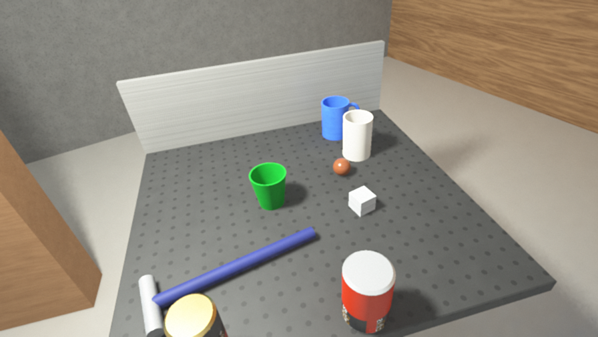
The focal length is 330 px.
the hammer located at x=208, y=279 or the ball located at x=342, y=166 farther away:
The ball.
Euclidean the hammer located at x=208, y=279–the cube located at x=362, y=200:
33 centimeters.
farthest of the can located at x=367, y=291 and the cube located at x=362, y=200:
The cube.
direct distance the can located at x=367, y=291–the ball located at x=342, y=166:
38 centimeters.
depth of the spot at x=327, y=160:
87 centimeters.
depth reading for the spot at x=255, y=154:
91 centimeters.
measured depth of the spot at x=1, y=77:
211 centimeters.
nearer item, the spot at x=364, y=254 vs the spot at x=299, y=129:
The spot at x=364, y=254.
